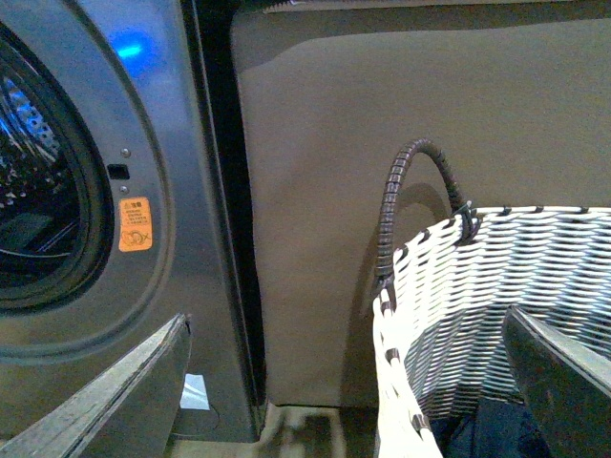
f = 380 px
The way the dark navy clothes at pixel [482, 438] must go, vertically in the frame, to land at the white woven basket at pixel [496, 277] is up.
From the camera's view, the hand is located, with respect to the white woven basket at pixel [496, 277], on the left.
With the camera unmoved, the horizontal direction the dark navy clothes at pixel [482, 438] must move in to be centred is left.
